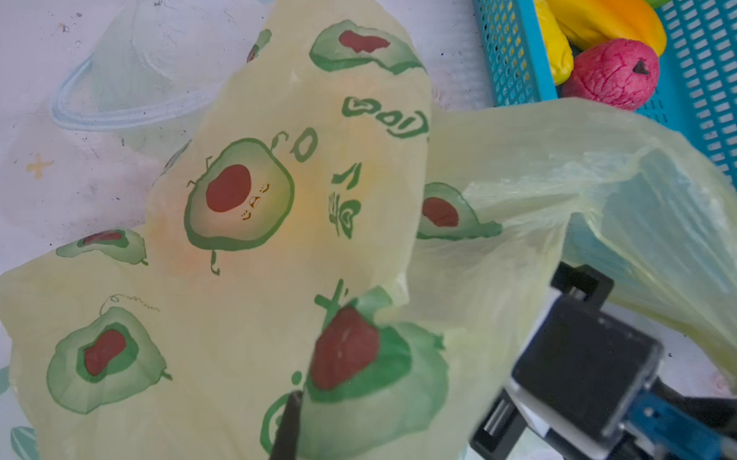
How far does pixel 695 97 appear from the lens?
16.52 inches

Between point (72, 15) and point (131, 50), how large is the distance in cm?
7.5

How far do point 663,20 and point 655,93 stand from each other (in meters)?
0.077

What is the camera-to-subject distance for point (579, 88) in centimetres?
36.4

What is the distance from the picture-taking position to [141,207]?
299 millimetres

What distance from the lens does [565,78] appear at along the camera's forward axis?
1.177 feet

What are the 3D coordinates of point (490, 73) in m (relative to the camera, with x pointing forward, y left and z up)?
(0.384, -0.121, 0.152)

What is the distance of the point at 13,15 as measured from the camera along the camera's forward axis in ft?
0.976

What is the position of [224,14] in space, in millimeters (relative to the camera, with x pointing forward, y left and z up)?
(344, 154, 214)

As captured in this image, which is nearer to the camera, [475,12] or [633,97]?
[633,97]

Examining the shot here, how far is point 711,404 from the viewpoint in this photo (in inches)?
7.68

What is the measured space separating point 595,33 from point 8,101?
0.580m

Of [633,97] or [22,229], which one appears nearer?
[22,229]

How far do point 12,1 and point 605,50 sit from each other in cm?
58.3

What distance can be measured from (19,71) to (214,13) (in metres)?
0.202

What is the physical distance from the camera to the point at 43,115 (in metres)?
0.291

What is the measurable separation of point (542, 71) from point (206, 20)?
316mm

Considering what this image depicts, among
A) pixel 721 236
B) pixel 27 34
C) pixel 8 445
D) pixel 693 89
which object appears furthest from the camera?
pixel 693 89

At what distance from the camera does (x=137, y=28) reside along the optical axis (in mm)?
322

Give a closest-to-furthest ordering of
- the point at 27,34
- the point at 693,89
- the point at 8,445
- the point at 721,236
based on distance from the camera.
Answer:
the point at 721,236, the point at 8,445, the point at 27,34, the point at 693,89

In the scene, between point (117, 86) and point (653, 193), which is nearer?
point (653, 193)

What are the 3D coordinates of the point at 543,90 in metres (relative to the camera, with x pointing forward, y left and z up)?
(0.277, -0.123, 0.095)

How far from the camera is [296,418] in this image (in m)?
0.074
